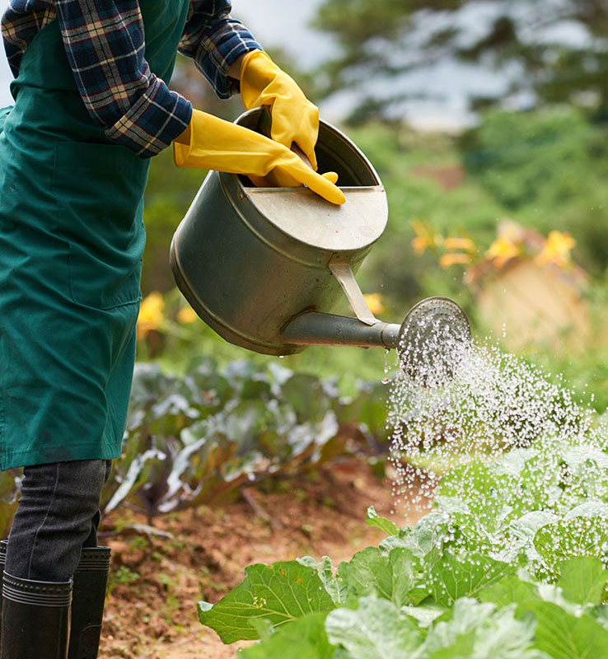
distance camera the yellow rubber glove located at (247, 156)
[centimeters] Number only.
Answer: 193
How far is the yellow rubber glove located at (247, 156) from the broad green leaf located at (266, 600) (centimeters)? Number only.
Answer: 67
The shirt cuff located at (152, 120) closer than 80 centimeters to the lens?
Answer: No
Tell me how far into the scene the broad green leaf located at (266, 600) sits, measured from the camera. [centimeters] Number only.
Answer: 176
